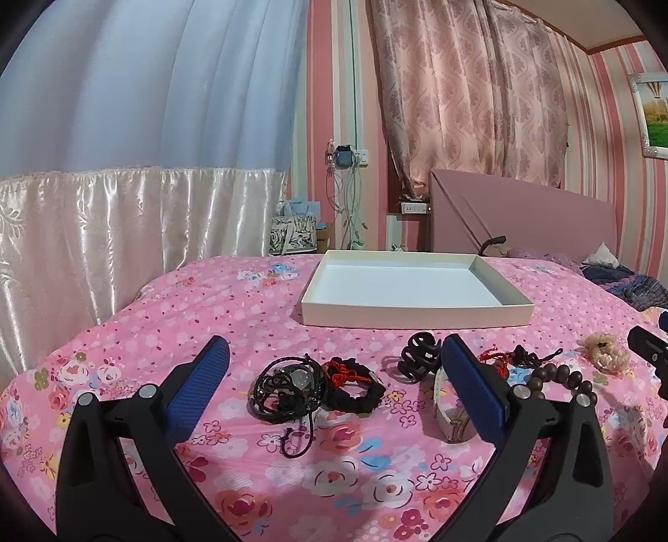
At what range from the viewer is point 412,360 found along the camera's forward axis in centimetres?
22.2

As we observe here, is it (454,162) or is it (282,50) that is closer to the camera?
(282,50)

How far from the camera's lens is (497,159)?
48.41 inches

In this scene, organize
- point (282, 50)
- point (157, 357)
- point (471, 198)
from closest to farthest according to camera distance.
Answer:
point (157, 357), point (282, 50), point (471, 198)

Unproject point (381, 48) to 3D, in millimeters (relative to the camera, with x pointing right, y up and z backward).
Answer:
(269, 1208, -1032)

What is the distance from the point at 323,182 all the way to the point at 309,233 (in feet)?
1.50

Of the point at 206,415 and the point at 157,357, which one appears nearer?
the point at 206,415

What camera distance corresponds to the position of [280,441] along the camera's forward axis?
157 mm

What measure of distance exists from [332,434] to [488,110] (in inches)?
65.88

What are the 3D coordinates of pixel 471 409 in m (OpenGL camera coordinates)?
(0.049, -0.051, -0.071)

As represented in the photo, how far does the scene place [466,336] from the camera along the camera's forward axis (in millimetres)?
285

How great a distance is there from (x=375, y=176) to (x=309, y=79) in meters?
0.69

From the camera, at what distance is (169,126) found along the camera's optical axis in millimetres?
392

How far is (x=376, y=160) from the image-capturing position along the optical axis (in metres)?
1.31

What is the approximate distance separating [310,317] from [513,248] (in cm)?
131.7

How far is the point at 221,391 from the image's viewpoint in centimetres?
20.4

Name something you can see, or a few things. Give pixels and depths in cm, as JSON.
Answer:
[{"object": "curtain", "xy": [125, 167], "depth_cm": 30.1}, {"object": "white watch", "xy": [449, 411], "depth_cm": 17.7}, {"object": "empty white tray", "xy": [413, 313], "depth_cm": 30.1}, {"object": "pink floral bedspread", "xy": [234, 300], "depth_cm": 37.0}]

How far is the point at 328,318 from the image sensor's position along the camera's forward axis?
0.32 metres
